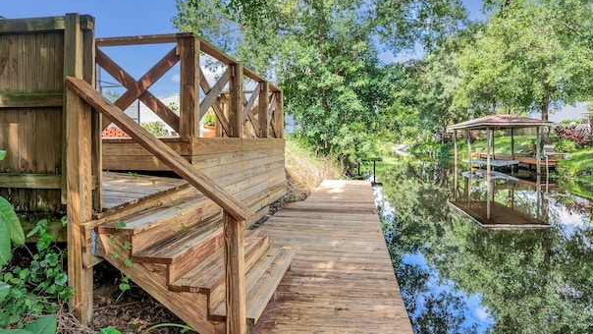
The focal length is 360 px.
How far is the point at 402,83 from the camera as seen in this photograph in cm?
1213

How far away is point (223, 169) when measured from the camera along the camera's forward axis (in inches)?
161

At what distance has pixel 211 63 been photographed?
46.8ft

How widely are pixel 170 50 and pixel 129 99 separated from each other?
580 millimetres

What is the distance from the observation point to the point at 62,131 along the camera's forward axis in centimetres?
207

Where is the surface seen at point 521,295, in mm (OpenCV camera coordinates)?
(2690, 1529, 4299)

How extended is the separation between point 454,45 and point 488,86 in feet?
9.77

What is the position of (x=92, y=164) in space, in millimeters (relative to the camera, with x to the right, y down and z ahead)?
(-1223, -15, 2171)

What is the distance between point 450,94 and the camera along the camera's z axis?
2222 cm

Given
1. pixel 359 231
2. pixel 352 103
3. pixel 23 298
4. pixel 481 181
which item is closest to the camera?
pixel 23 298

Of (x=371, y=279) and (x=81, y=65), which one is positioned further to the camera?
(x=371, y=279)

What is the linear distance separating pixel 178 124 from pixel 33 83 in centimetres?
130

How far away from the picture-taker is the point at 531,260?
209 inches

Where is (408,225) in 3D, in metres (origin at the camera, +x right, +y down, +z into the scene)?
(2.33, 1.21, 7.46)

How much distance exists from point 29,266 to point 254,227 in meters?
3.36

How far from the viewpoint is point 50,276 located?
79.8 inches

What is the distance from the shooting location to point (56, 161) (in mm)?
2123

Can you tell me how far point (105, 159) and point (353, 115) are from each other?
921 cm

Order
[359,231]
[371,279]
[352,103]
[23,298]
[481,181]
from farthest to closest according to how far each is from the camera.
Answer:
[481,181]
[352,103]
[359,231]
[371,279]
[23,298]

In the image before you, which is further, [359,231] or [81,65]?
[359,231]

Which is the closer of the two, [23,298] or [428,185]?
[23,298]

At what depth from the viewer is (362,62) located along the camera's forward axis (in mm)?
11578

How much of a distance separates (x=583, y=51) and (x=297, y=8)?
32.1 ft
